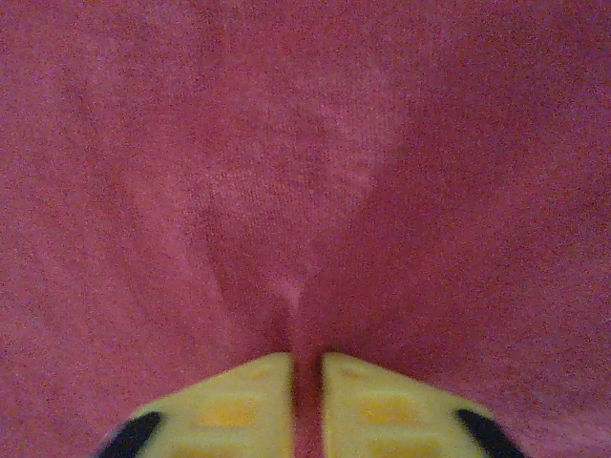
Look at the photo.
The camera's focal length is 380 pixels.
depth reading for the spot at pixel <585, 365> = 7.8 centimeters
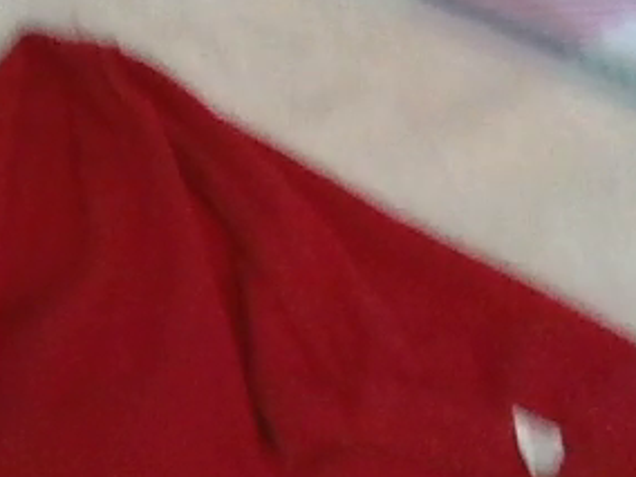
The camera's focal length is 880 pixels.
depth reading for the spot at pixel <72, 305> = 29.1 centimeters
